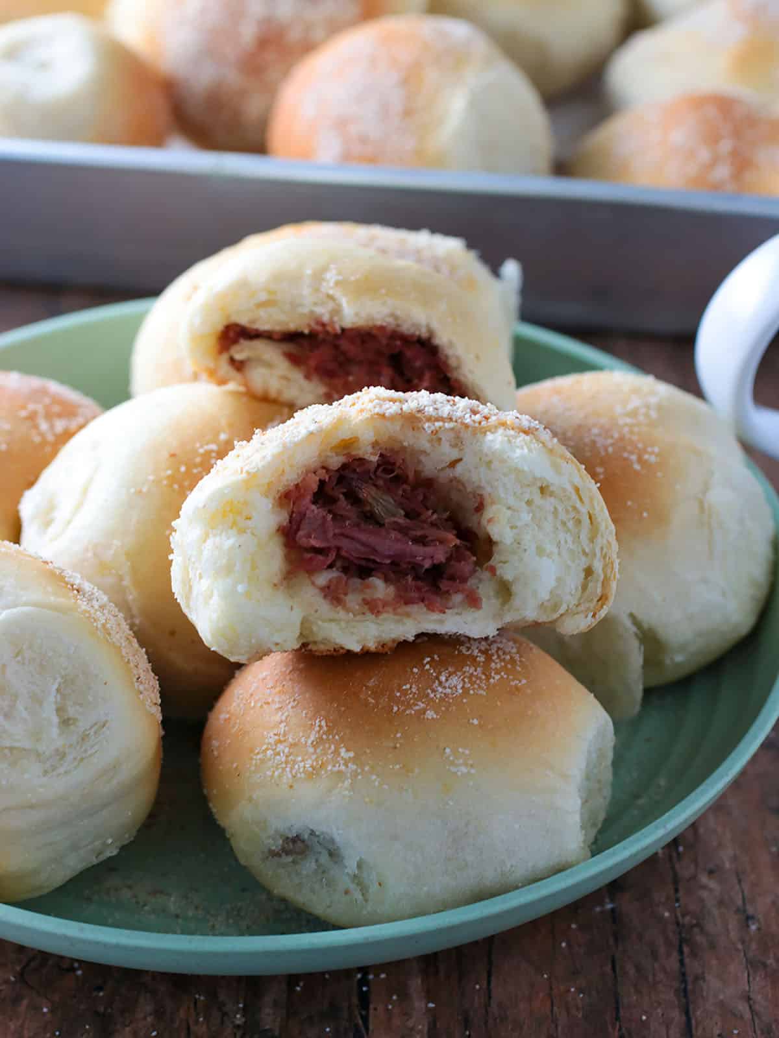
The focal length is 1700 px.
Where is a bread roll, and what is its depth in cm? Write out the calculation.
Location: (389, 529)
Edge pixels: (174, 548), (605, 514)
Size in pixels = sqrt((605 - 174)^2 + (548 - 514)^2) = 432 px
Physical size ≈ 7.3 cm
Distance from the camera = focal length * physical size / size in pixels = 1700 * 7.3 / 432 = 28.7 cm
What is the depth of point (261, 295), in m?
0.324
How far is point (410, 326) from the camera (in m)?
0.321
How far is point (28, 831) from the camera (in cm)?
28.2
